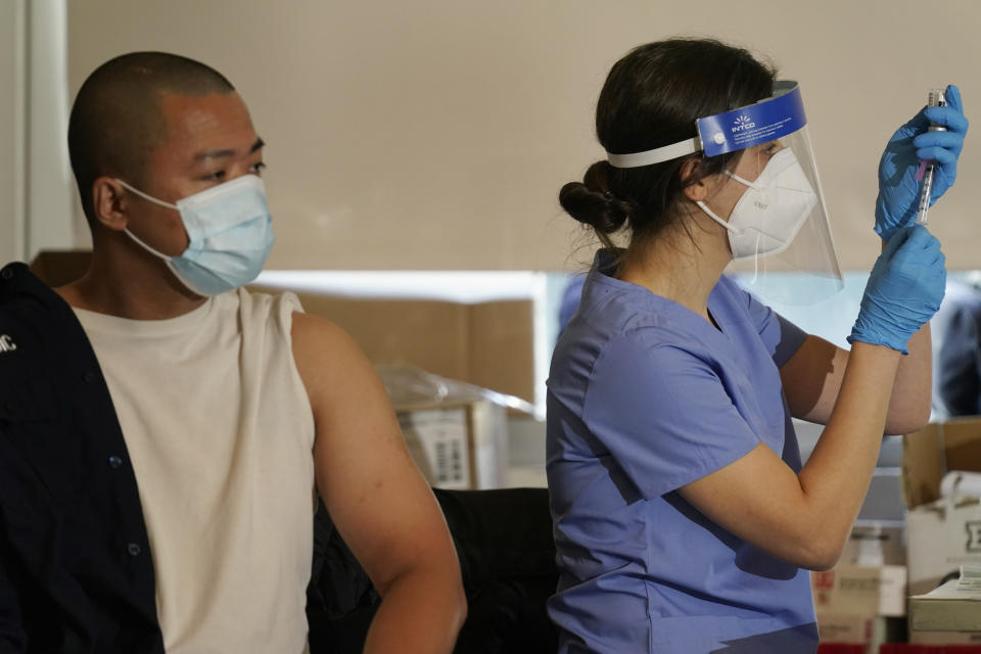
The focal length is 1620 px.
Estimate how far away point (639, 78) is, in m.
1.495
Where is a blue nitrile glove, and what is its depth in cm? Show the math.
Location: (908, 164)
Edge pixels: (878, 233), (960, 92)
Span in the image = sqrt((960 - 878)^2 + (233 - 92)^2) = 163 px
Physical span: about 15.8 cm
Depth = focal length * physical span / span in the image = 1620 * 15.8 / 163 = 157.0 cm
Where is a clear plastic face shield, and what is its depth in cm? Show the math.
Location: (766, 197)
Edge pixels: (728, 111), (813, 301)
Span in the image = sqrt((813 - 728)^2 + (301 - 111)^2) = 208 px
Physical span: about 19.6 cm
Depth = focal length * physical span / span in the image = 1620 * 19.6 / 208 = 152.7 cm
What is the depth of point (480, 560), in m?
1.557
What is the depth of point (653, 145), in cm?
149.7
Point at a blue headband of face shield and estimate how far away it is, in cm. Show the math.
Location: (731, 129)
Edge pixels: (612, 166), (802, 104)
Span in the image = sqrt((802 - 612)^2 + (166 - 104)^2) = 200 px
Physical span: about 18.3 cm
Depth = focal length * physical span / span in the image = 1620 * 18.3 / 200 = 148.2 cm
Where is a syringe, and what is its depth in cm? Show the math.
Location: (927, 165)
Edge pixels: (920, 224), (938, 88)
Span in the image = sqrt((938 - 920)^2 + (224 - 88)^2) = 137 px
Physical span: about 13.0 cm
Depth = focal length * physical span / span in the image = 1620 * 13.0 / 137 = 153.7 cm
